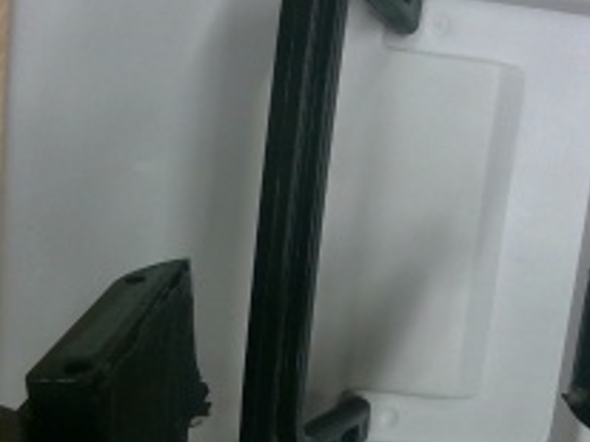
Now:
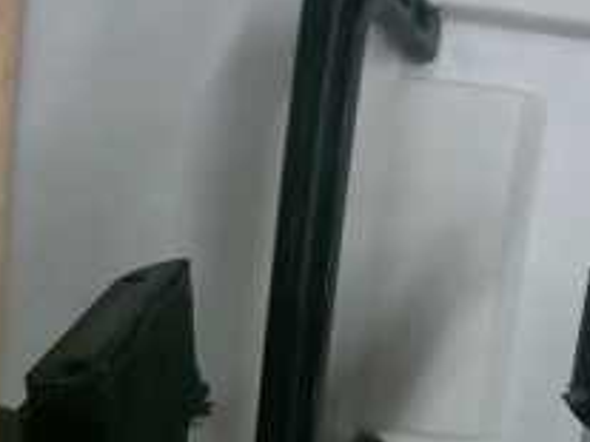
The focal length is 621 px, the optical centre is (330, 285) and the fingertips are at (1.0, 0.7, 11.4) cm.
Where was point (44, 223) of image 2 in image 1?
[37, 195]
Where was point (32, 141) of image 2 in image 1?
[23, 116]
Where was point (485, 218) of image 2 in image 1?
[465, 187]
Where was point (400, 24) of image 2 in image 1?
out of view
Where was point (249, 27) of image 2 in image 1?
out of view
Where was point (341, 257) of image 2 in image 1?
[324, 222]
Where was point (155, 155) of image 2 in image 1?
[144, 126]
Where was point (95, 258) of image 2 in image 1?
[87, 226]
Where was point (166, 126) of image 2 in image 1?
[154, 98]
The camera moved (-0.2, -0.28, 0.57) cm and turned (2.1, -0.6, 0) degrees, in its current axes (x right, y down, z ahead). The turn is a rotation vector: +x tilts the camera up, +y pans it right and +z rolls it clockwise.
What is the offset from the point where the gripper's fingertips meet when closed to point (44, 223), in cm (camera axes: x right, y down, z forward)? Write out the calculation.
In image 1: (37, 195)
Lens distortion: small
Corrected for the turn = (37, 195) rotated by (-2.1, 0.6, 0) degrees = (46, 219)
Shift in y = 219 - 223 = -4 px, too small to triangulate
Depth ≈ 14.4 cm
Right of the camera = (x - centre x) * depth / focal length = (44 - 330) * 14.4 / 621 = -6.6 cm
Down from the camera = (y - centre y) * depth / focal length = (223 - 285) * 14.4 / 621 = -1.4 cm
Offset = (right, down, depth) - fingertips = (-6.6, -1.4, 14.4) - (1.0, 0.7, 11.4) = (-7.6, -2.1, 3.0) cm
Between the fingers? no
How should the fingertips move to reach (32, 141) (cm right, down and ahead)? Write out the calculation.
In image 1: (23, 116)
Lens distortion: small
Corrected for the turn = (23, 116) rotated by (-2.1, 0.6, 0) degrees = (34, 141)
Shift in x = 34 - 32 = 2 px, too small to triangulate
Depth ≈ 14.2 cm
Right of the camera = (x - centre x) * depth / focal length = (32 - 330) * 14.2 / 621 = -6.8 cm
Down from the camera = (y - centre y) * depth / focal length = (141 - 285) * 14.2 / 621 = -3.3 cm
Offset = (right, down, depth) - fingertips = (-6.8, -3.3, 14.2) - (1.0, 0.7, 11.4) = (-7.8, -4.0, 2.8) cm
Between the fingers? no
